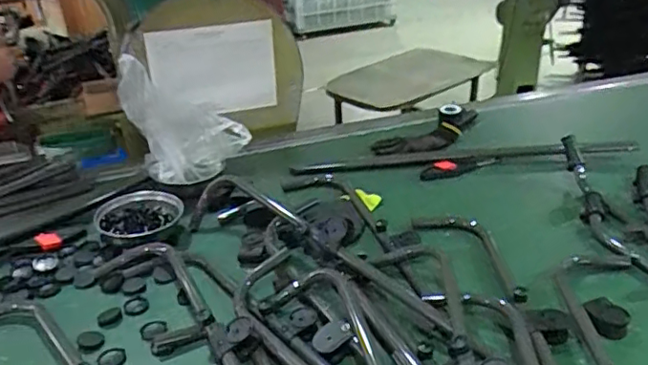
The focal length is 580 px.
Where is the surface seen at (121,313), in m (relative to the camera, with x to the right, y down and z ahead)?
(-0.300, 0.195, 0.867)

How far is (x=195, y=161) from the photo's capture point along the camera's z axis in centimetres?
116.0

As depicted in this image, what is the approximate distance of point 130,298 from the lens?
2.915 feet

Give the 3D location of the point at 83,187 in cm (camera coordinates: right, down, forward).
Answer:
(-47.5, 1.0, 115.3)

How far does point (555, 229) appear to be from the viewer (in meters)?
1.03

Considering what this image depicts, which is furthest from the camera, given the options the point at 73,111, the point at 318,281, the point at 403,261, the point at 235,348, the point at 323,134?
the point at 73,111

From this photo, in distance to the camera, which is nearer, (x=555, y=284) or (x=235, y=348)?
(x=235, y=348)

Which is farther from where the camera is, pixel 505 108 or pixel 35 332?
pixel 505 108

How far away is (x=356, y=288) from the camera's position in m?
0.87

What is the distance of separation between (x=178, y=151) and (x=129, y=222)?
226mm

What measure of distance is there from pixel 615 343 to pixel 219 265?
1.899 feet

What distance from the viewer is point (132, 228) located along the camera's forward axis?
40.10 inches

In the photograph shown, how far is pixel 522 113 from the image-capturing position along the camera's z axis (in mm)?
1433

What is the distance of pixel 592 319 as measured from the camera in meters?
0.78

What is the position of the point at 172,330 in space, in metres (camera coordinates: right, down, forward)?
(-0.210, 0.205, 0.810)

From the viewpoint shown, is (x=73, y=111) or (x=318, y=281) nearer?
(x=318, y=281)

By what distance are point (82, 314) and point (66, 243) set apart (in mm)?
187

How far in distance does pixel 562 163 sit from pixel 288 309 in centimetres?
67.4

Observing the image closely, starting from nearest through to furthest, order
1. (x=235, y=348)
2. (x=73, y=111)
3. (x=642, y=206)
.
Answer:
1. (x=235, y=348)
2. (x=642, y=206)
3. (x=73, y=111)

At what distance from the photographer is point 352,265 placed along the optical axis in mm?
881

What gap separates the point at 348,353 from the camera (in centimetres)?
76.3

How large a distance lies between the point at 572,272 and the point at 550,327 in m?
0.14

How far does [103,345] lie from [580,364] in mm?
626
